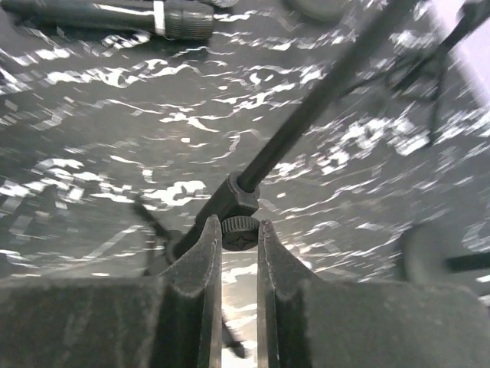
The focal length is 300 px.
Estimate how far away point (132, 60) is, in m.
0.36
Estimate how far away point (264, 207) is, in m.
0.34
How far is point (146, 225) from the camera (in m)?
0.30
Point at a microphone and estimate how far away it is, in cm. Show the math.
Location: (174, 19)
Edges: (34, 19), (213, 19)
Apparent span = 213 - 34 = 179 px
Physical span ~ 20.7 cm
Distance from the camera = focal length * physical span / apparent span = 300 * 20.7 / 179 = 34.7 cm
